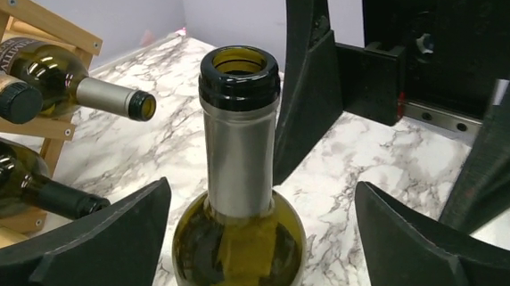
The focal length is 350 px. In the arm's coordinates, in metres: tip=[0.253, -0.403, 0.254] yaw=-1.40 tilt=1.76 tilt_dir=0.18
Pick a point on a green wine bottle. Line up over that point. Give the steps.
Green wine bottle: at (240, 249)
Spot straight below the gripper: (261, 190)
Error right in the image ≈ -0.008 m
Error up in the image ≈ -0.010 m
Image right, in the arm's axes = (cos(yaw), sin(yaw)) = (cos(-1.40), sin(-1.40)) = (0.170, -0.985)
Image up, in the arm's axes = (-sin(yaw), cos(yaw)) = (0.985, 0.170)
Move = error right × image right + error up × image up = -0.008 × (0.170, -0.985) + (-0.010) × (0.985, 0.170) = (-0.011, 0.006) m
New position = tip + move = (0.253, -0.403) + (-0.011, 0.006) = (0.242, -0.397) m
Distance to move = √((-0.011)² + 0.006²) = 0.013 m
Already lined up (within 0.02 m)? 0.013 < 0.02, so yes
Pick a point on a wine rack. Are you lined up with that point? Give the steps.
Wine rack: at (16, 16)
Spot straight below the gripper: (261, 190)
Error right in the image ≈ -0.222 m
Error up in the image ≈ 0.205 m
Image right, in the arm's axes = (cos(yaw), sin(yaw)) = (cos(-1.40), sin(-1.40)) = (0.170, -0.985)
Image up, in the arm's axes = (-sin(yaw), cos(yaw)) = (0.985, 0.170)
Move = error right × image right + error up × image up = -0.222 × (0.170, -0.985) + 0.205 × (0.985, 0.170) = (0.164, 0.254) m
New position = tip + move = (0.253, -0.403) + (0.164, 0.254) = (0.417, -0.149) m
Distance to move = √(0.164² + 0.254²) = 0.302 m
Lined up (within 0.02 m)? 0.302 ≥ 0.02, so no
